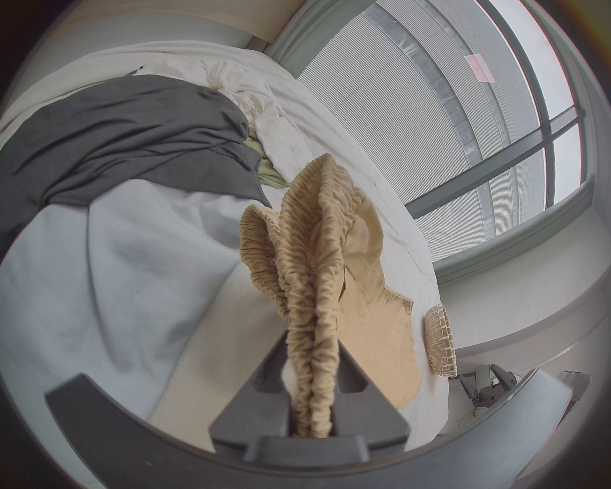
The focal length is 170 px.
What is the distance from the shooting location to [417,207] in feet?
3.99

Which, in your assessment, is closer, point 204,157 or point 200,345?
point 200,345

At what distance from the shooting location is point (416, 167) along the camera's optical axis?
104.7cm

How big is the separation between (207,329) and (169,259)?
0.217 feet

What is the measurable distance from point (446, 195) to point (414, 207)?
0.945ft

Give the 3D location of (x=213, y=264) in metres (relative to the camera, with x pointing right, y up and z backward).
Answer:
(-0.080, -0.017, -0.130)

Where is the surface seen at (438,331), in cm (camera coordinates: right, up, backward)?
(40.1, -26.2, -37.8)

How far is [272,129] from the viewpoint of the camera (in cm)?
23.3

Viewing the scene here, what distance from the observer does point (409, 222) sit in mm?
973

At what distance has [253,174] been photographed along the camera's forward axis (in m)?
0.18

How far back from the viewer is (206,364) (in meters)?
0.10

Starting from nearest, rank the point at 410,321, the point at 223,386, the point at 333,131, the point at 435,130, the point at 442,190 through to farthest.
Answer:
the point at 223,386, the point at 410,321, the point at 333,131, the point at 435,130, the point at 442,190

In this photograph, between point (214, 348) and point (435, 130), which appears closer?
point (214, 348)

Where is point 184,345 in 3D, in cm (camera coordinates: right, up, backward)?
(-9.5, -8.0, -9.9)

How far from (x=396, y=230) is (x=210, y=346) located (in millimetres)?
677

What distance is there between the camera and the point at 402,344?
0.27m

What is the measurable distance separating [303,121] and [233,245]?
0.45 metres

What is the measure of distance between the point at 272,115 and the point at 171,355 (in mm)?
346

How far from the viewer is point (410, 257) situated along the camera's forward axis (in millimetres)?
622

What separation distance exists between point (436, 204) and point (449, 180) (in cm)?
25.3

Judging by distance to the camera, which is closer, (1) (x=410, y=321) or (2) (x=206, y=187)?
(2) (x=206, y=187)

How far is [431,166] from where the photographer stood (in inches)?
39.67

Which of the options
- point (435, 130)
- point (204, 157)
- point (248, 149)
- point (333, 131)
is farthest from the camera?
point (435, 130)
